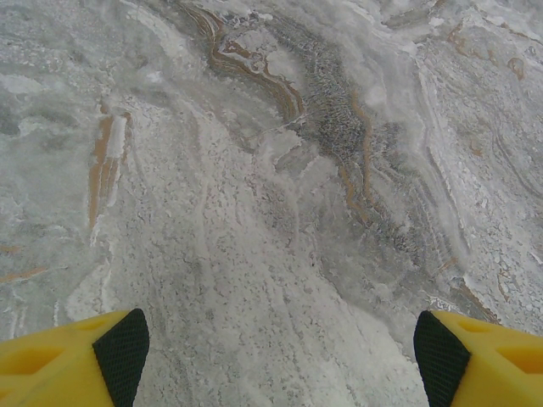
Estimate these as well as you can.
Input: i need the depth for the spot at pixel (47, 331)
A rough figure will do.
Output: It's about 8 centimeters away.
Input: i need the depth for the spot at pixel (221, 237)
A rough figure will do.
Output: It's about 14 centimeters away.
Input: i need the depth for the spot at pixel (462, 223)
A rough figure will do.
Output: It's about 17 centimeters away.
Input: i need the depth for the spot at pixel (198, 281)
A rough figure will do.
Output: It's about 14 centimeters away.
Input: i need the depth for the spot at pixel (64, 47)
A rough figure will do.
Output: It's about 15 centimeters away.
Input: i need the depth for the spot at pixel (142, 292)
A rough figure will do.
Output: It's about 13 centimeters away.
